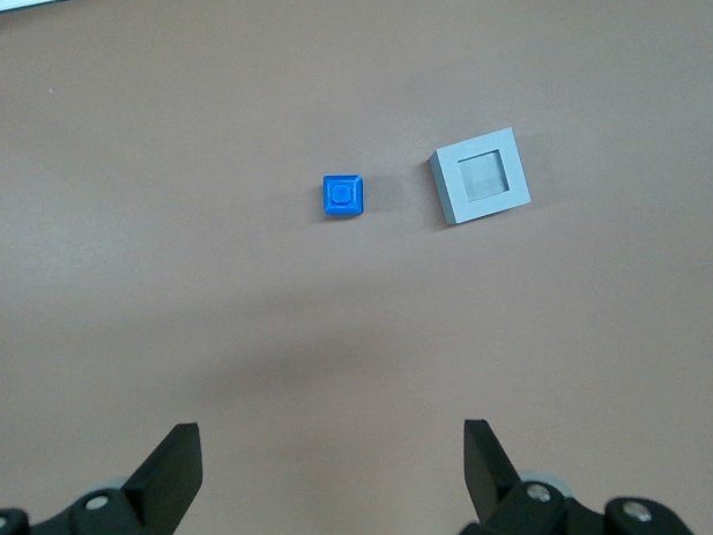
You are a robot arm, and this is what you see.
nearer the camera? pixel <88, 499> or pixel <26, 123> -> Pixel <88, 499>
What is the distance between the camera and pixel <421, 80> in m? -> 0.586 m
Give the 3D distance separating pixel <421, 80> and pixel <659, 258>. In m, please. -> 0.397 m
depth from camera for pixel <325, 305>
In m, please. -> 0.613 m
What's the depth to pixel <659, 258> in m? -> 0.583 m
How far does pixel <558, 264> lie from the point of view of this shot in m? -> 0.591 m
